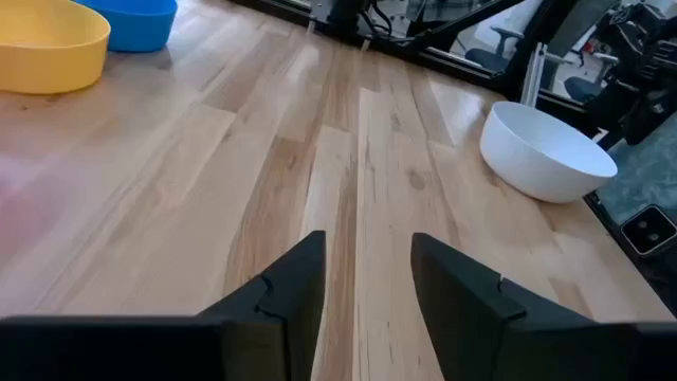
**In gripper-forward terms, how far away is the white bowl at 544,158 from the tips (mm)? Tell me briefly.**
262 millimetres.

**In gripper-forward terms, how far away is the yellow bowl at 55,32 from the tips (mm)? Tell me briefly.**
264 millimetres.

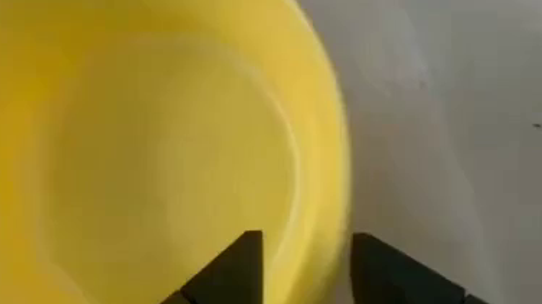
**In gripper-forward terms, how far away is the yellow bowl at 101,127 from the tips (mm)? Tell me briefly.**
42 millimetres.

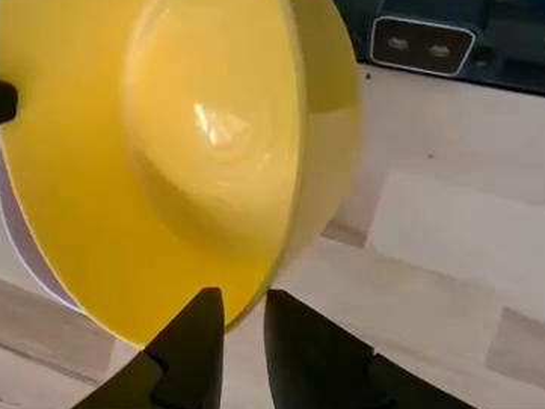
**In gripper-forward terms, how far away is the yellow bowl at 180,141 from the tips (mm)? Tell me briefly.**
64 millimetres.

